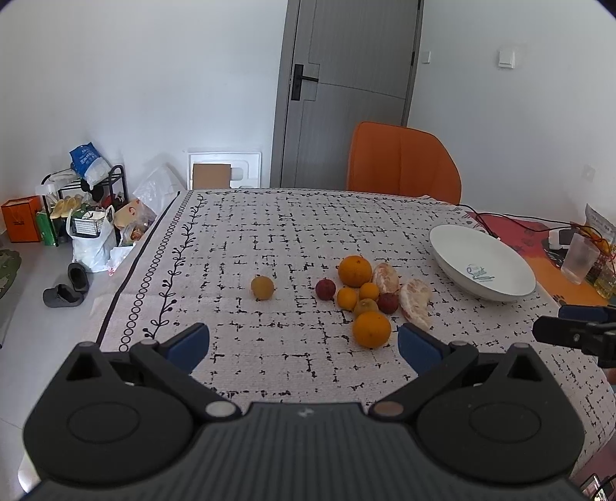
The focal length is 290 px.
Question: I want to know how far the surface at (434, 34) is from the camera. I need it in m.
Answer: around 1.223m

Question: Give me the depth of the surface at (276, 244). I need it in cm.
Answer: around 41.9cm

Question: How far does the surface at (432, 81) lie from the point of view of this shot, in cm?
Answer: around 136.7cm

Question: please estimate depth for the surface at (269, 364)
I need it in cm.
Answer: around 24.7cm

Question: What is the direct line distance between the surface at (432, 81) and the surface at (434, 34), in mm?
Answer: around 340mm

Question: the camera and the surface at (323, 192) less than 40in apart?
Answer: yes

